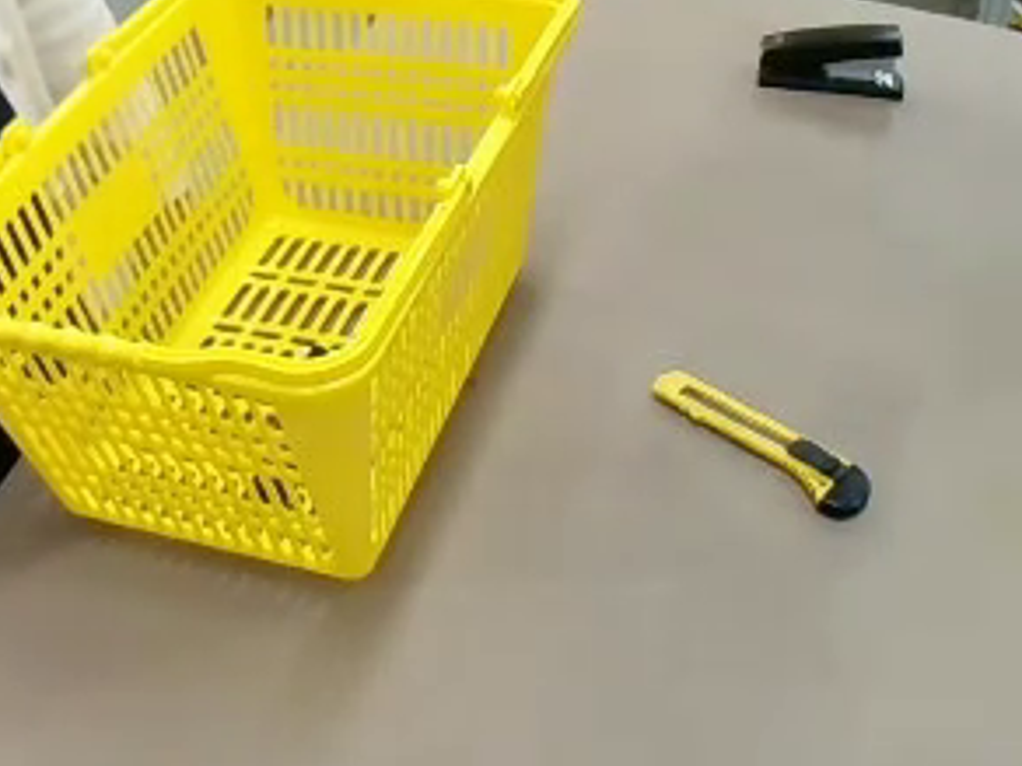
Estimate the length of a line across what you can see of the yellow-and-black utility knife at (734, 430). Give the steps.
Physical size: about 14.1 cm
Edge pixels: (657, 388), (865, 503)
Size in the image = sqrt((865 - 657)^2 + (503 - 388)^2) = 238 px
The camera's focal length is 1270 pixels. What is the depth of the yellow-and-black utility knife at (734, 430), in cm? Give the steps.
Depth = focal length * physical size / size in the image = 1270 * 14.1 / 238 = 75.2 cm
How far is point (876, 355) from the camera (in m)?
0.774
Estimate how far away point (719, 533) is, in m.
0.681
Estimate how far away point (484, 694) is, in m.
0.613
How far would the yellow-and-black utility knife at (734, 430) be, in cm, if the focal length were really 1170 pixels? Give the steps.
Depth = focal length * physical size / size in the image = 1170 * 14.1 / 238 = 69.3 cm
